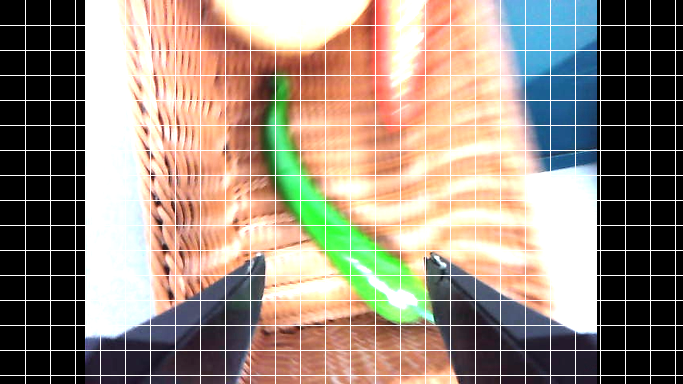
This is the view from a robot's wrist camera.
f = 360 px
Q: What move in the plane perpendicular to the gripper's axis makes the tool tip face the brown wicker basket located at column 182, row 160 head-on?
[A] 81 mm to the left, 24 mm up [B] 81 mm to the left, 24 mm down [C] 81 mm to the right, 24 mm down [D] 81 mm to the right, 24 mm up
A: A
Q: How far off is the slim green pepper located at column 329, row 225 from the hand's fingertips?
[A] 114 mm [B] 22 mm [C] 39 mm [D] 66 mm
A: D
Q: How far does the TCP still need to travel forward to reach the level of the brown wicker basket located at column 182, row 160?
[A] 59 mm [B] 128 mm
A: A
